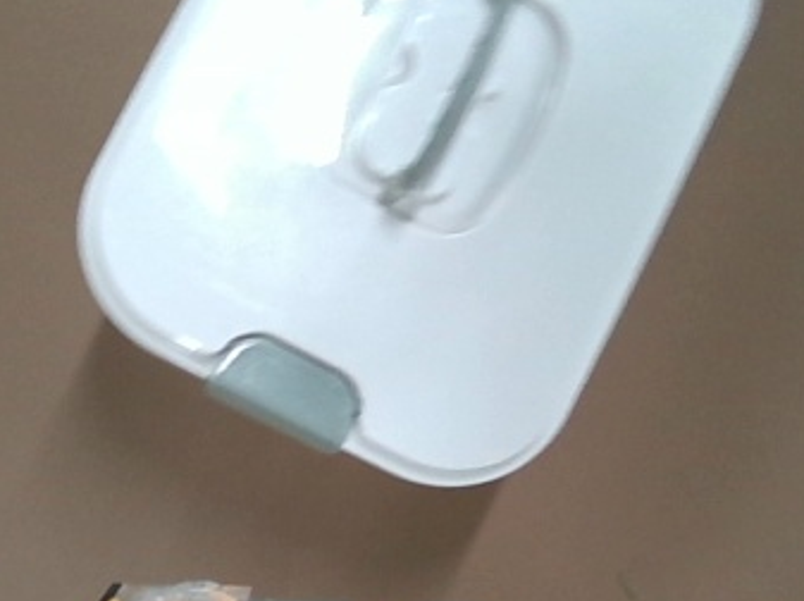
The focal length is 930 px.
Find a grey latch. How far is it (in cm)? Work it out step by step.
Location: (263, 378)
Opposite edges: (223, 358), (353, 423)
Size in pixels = √((353 - 223)² + (423 - 358)²) = 145 px
Actual size ≈ 6.3 cm
Depth = focal length · actual size / size in pixels = 930 · 6.3 / 145 = 40.4 cm
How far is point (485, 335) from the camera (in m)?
0.42
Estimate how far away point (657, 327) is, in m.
0.59
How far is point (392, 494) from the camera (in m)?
0.56
